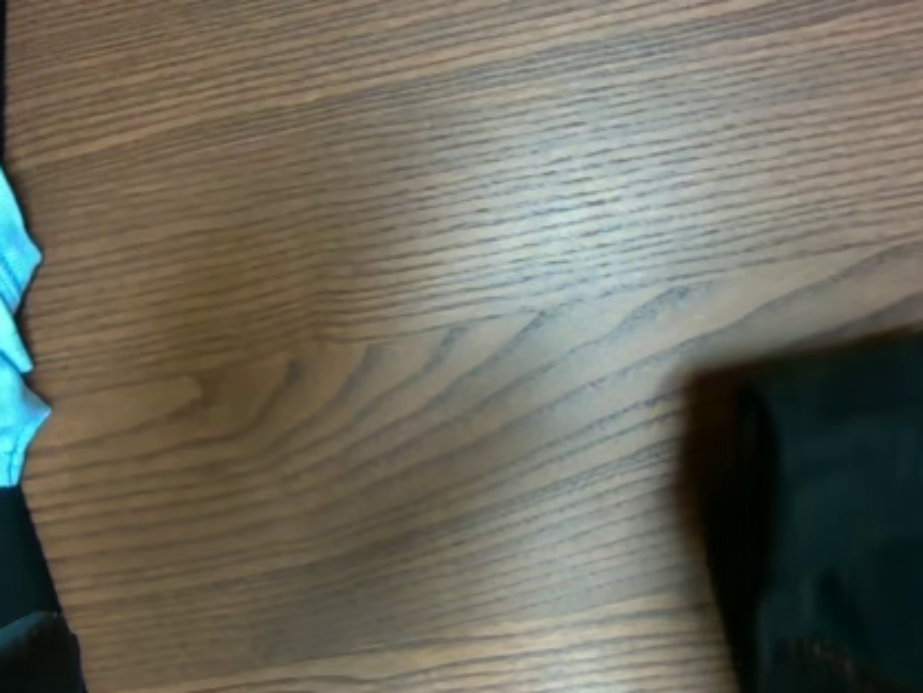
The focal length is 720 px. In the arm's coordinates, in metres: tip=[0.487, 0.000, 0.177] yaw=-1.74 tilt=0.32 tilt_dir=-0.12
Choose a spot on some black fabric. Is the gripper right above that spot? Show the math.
Black fabric: at (917, 516)
Where the gripper would land: (431, 425)
Gap right in the image ~ 0.186 m
Gap up in the image ~ -0.033 m
Image right, in the arm's axes = (cos(yaw), sin(yaw)) = (cos(-1.74), sin(-1.74)) = (-0.168, -0.986)
Image up, in the arm's axes = (-sin(yaw), cos(yaw)) = (0.986, -0.168)
Move = gap right * image right + gap up * image up = 0.186 * (-0.168, -0.986) + (-0.033) * (0.986, -0.168) = (-0.064, -0.178) m
Target = tip + move = (0.487, 0.000) + (-0.064, -0.178) = (0.423, -0.178) m
Length of the move = sqrt((-0.064)**2 + (-0.178)**2) = 0.189 m
Lined up (within 0.02 m)? 0.189 >= 0.02, so no
